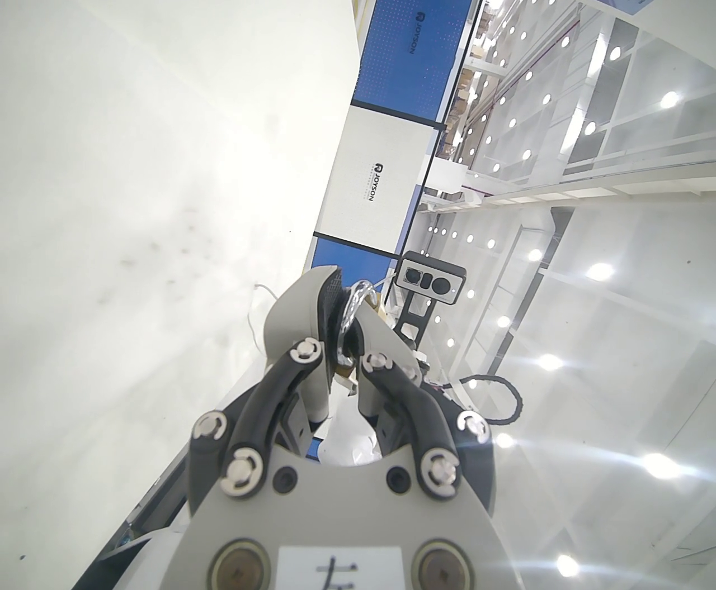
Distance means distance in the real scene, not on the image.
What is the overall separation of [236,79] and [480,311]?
18.819 ft

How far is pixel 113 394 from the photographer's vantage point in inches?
6.99

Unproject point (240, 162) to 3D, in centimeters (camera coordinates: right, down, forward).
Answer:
(-9.5, -11.8, 23.3)

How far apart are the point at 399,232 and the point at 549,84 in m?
4.062

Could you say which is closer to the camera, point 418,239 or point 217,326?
point 217,326

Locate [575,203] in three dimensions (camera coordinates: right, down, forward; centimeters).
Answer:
(340.4, -137.5, 380.1)

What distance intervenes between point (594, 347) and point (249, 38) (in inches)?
181.19

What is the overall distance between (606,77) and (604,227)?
84.12 inches

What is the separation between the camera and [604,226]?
337.5 cm

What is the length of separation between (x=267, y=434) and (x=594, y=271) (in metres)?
4.750

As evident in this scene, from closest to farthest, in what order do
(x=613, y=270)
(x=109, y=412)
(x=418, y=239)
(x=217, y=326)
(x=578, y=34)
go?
1. (x=109, y=412)
2. (x=217, y=326)
3. (x=613, y=270)
4. (x=578, y=34)
5. (x=418, y=239)

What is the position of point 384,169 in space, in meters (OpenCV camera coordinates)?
(0.395, -1.340, 2.811)

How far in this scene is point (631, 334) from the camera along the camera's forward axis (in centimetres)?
292.6

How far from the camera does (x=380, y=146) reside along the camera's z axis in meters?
2.748

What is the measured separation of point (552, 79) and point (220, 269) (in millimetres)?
6232

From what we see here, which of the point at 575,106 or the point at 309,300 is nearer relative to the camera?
the point at 309,300

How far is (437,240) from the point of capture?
6.611 m

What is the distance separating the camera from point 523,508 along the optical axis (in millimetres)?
3689

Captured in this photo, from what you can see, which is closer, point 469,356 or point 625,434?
point 625,434

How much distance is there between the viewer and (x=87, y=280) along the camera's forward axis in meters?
0.133

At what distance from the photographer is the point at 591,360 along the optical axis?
3312mm

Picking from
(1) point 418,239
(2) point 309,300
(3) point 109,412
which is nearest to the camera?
(2) point 309,300

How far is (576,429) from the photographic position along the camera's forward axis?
3339 millimetres
